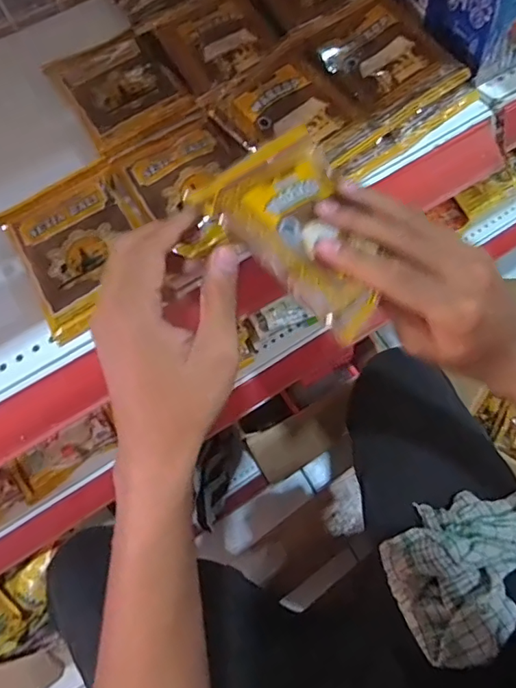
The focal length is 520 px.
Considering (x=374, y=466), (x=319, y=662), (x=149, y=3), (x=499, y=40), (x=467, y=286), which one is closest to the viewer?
(x=467, y=286)

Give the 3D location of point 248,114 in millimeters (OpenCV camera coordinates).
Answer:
(-8, -180, 391)

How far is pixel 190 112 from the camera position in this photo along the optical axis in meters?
0.427

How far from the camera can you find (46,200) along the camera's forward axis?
1.339ft

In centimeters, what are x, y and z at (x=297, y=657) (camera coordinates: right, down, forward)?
(4.0, 30.9, 54.4)

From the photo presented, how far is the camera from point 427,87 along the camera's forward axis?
392 mm

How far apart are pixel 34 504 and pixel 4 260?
31.5cm

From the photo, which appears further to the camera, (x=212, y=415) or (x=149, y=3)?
(x=149, y=3)

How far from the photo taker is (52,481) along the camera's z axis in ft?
1.998

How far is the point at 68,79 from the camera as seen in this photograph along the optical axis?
453 millimetres

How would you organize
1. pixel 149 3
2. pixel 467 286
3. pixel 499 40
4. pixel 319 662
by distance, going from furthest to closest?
pixel 319 662 > pixel 149 3 > pixel 499 40 > pixel 467 286

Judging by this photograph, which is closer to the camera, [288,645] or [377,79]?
[377,79]

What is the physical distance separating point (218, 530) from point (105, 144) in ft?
2.726

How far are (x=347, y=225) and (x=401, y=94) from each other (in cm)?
18.0

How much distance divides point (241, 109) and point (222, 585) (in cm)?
47.9

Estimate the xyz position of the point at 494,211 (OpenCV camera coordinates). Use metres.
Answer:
(0.328, -0.185, 0.690)

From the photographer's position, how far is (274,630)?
1.831 feet

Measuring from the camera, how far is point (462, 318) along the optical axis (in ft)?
0.888

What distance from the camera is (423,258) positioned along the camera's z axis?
0.277m

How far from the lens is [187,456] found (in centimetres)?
27.8

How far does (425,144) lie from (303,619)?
48.1 cm

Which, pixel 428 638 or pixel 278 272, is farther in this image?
pixel 428 638

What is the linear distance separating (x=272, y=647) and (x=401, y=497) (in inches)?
7.87
